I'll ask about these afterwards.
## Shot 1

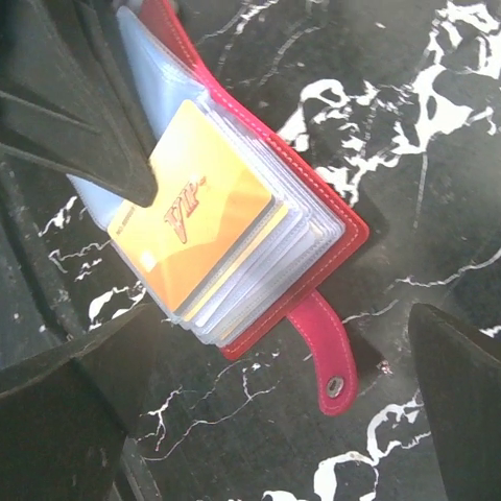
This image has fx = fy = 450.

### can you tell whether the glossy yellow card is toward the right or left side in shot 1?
Left

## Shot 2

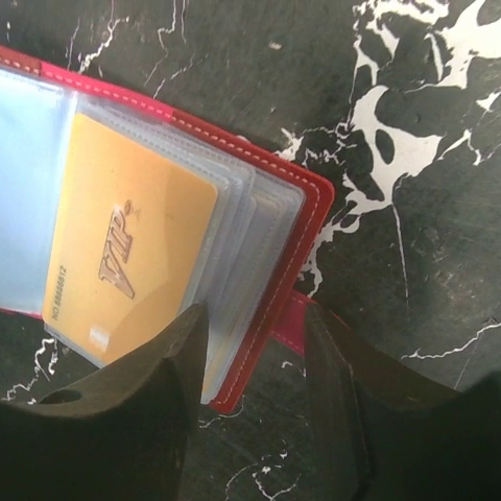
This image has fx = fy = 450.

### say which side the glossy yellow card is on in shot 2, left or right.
Left

